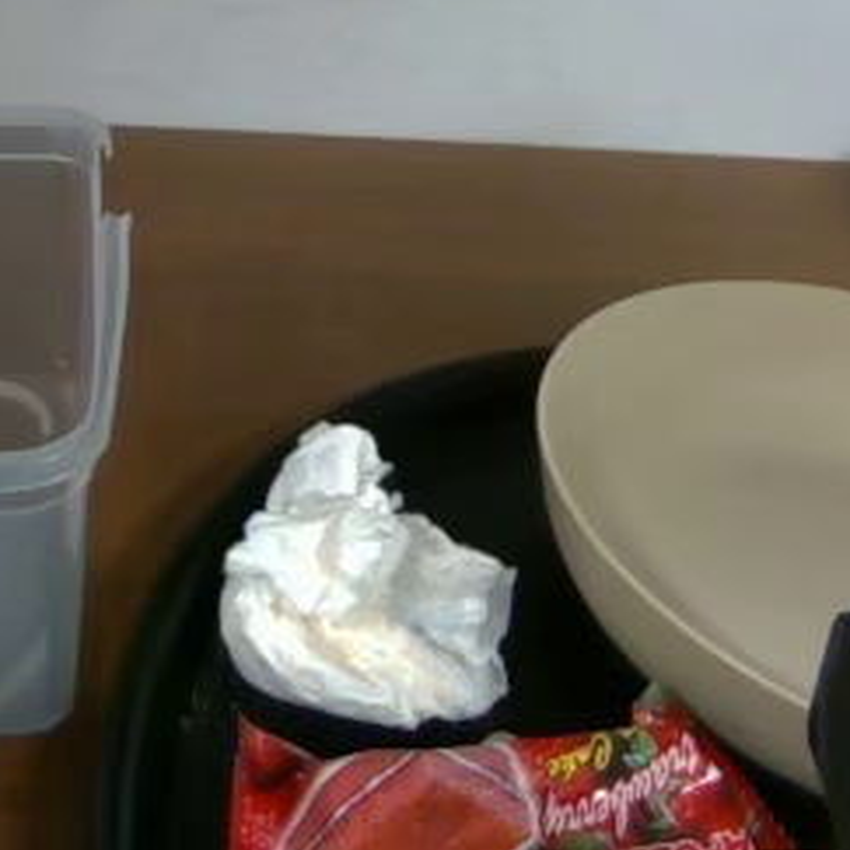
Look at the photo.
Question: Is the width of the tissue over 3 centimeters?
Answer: yes

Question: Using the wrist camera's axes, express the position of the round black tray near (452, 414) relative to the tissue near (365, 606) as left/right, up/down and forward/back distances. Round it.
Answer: right: 4 centimeters, up: 4 centimeters, forward: 11 centimeters

